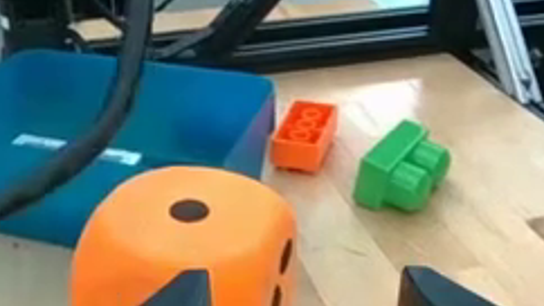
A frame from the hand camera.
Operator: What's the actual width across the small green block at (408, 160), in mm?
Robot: 44 millimeters
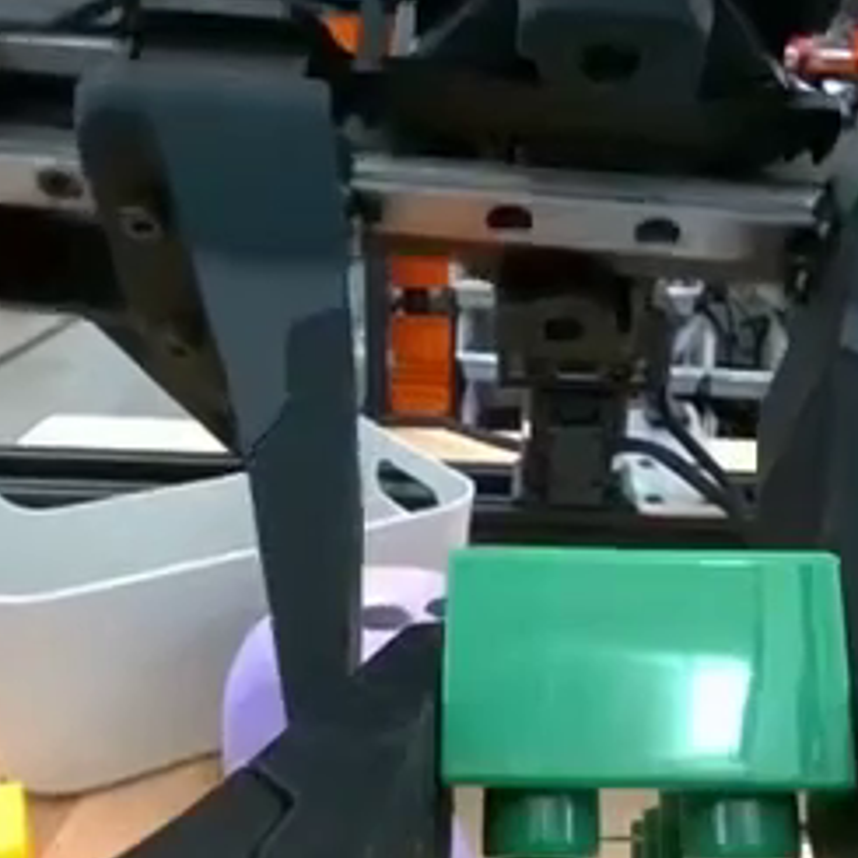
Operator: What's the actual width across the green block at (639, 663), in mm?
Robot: 18 millimeters
